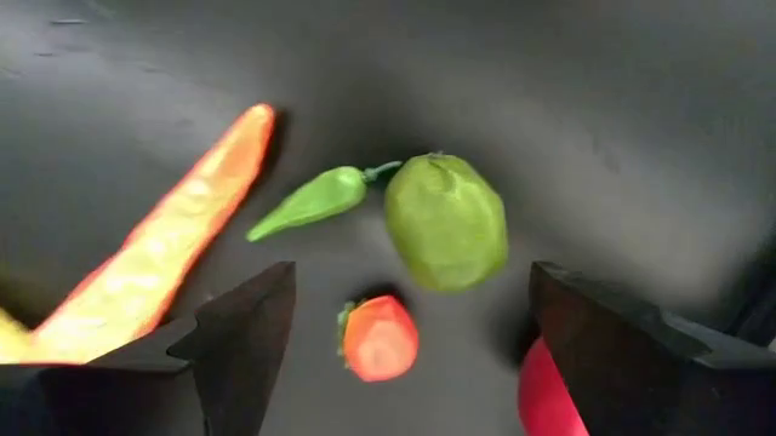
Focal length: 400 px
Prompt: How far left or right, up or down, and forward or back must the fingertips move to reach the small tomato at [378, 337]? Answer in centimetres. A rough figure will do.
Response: Left by 1 centimetre / down by 5 centimetres / forward by 4 centimetres

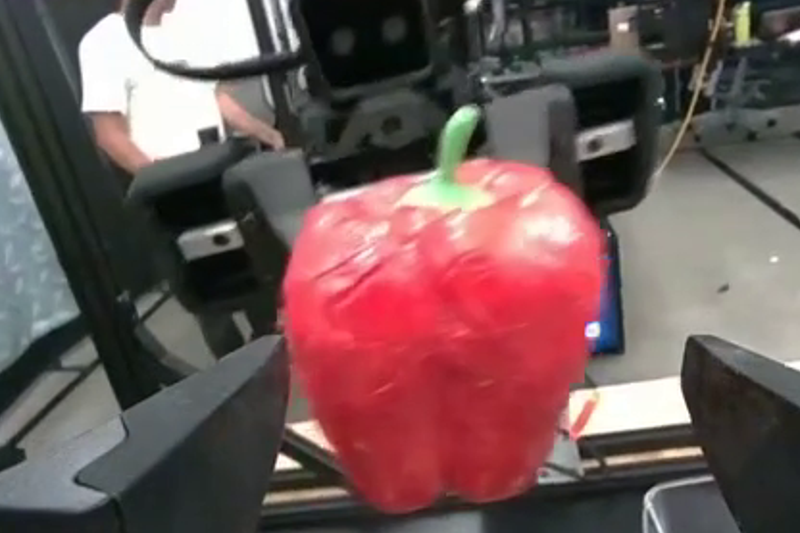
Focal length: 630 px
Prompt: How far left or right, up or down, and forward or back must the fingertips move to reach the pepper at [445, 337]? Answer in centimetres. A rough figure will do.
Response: Left by 1 centimetre / up by 1 centimetre / forward by 0 centimetres

